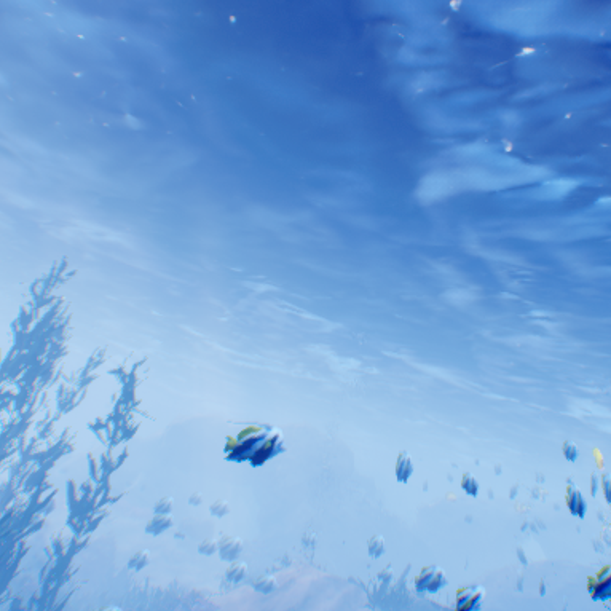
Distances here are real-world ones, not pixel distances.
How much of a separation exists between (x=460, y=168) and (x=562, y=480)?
5264 centimetres

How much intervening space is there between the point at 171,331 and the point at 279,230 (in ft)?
72.5

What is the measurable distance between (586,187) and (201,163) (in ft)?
33.0

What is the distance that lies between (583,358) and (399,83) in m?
15.3

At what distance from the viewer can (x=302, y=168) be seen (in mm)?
13019

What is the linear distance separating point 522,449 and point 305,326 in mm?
26020

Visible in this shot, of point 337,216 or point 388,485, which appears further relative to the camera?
point 388,485

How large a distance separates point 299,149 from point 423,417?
32809 mm

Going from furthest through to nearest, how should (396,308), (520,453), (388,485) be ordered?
(388,485)
(520,453)
(396,308)

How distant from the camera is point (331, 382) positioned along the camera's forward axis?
3824 cm

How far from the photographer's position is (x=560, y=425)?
30.8m

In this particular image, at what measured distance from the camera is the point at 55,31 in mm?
11083

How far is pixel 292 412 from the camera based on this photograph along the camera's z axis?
6039cm

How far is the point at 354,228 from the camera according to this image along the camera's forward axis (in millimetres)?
15238

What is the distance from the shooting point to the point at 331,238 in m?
16.3

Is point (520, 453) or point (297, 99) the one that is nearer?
point (297, 99)

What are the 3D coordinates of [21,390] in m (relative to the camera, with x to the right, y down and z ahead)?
(-6.11, 1.71, 12.80)

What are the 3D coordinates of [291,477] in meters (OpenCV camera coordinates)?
(-0.60, 11.48, 37.82)

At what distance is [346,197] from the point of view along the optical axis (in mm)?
13655

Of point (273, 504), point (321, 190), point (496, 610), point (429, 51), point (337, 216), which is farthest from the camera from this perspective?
point (273, 504)

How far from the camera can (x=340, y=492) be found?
37739 mm

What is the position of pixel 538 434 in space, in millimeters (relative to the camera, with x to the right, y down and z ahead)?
(16359, 8863, 35172)

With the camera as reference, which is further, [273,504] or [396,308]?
[273,504]
